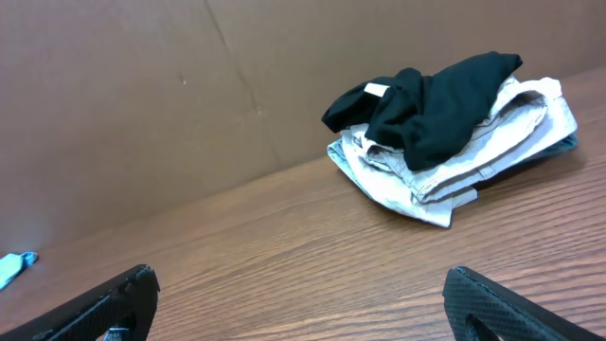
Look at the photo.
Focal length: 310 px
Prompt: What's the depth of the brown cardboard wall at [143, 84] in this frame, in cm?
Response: Close to 56 cm.

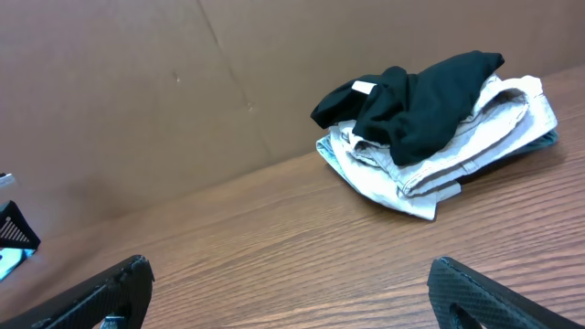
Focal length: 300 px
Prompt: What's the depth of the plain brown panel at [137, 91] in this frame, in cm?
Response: Close to 57 cm.

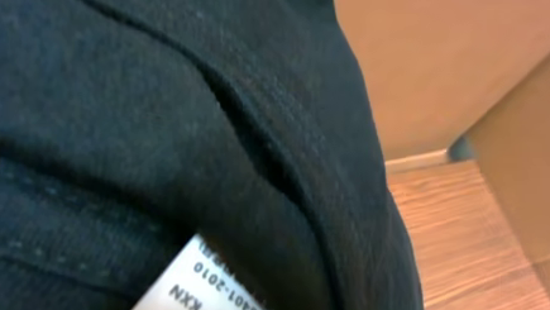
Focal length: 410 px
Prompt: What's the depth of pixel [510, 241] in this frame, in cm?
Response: Close to 50 cm.

